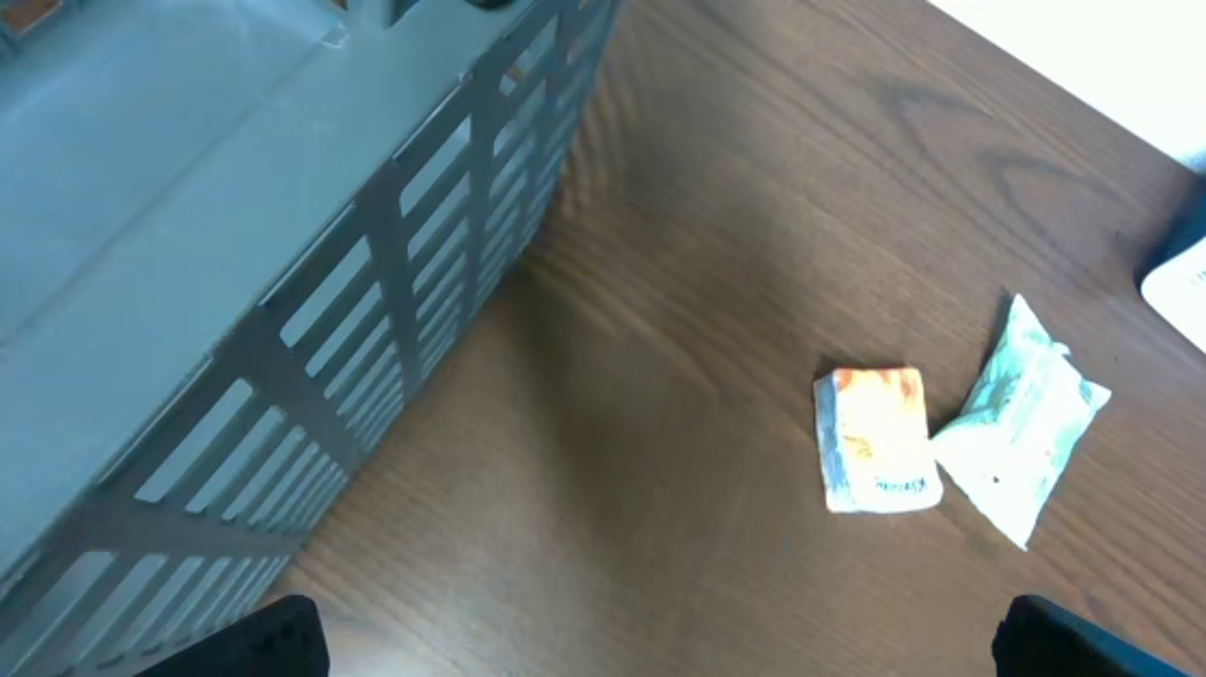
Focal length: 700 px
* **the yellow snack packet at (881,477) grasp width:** 6 cm.
